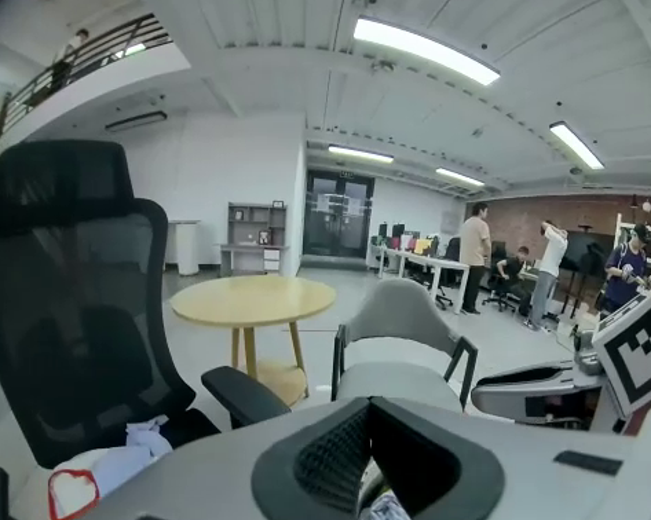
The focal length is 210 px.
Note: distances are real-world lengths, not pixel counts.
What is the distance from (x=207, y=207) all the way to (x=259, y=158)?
1.036 meters

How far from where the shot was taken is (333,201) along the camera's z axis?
5315mm

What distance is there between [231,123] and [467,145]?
3800mm

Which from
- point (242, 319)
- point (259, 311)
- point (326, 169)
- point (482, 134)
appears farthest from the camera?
point (326, 169)

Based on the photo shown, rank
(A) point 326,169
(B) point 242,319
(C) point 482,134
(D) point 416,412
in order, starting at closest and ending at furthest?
(D) point 416,412, (B) point 242,319, (C) point 482,134, (A) point 326,169

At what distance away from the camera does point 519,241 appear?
11.211ft

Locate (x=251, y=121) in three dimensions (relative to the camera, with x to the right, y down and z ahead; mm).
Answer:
(-1162, -2096, 2945)

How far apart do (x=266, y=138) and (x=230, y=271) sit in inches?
80.36

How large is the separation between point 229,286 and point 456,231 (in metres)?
6.127

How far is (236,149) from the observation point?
9.777 feet

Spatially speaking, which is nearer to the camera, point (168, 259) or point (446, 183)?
point (168, 259)

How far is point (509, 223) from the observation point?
12.221ft

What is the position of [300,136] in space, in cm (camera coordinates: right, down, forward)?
(-41.6, -188.0, 307.2)

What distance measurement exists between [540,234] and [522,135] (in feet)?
7.161

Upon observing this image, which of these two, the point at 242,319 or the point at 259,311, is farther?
the point at 259,311

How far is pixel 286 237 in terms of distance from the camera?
3173 mm

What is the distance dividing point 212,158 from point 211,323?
331.2 centimetres

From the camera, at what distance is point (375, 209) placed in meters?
5.171

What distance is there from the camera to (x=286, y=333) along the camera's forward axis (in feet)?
6.120

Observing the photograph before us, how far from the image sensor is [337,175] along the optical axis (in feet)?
17.073

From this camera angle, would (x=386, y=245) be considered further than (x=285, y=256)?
Yes

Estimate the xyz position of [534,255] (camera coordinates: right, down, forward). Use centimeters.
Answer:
(417.2, -26.8, 300.2)

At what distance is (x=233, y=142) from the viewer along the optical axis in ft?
9.711
